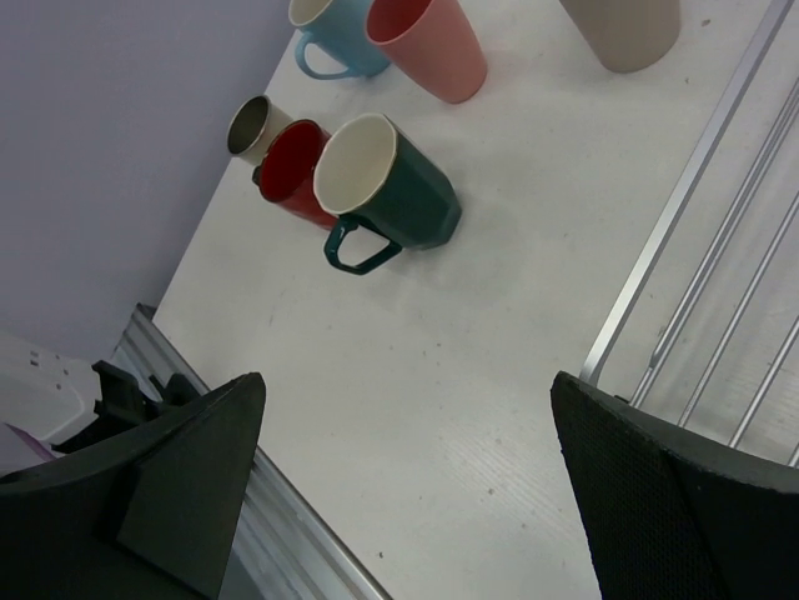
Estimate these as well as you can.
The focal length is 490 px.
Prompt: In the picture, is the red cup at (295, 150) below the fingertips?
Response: No.

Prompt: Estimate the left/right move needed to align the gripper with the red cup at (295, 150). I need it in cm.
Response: 11.5 centimetres left, approximately.

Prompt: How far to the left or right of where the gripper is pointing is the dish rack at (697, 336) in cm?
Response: About 18.0 centimetres right.

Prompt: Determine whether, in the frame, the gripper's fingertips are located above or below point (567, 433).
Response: In the frame, the gripper's fingertips are above point (567, 433).

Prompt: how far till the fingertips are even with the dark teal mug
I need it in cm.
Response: About 22.0 centimetres, forward only.

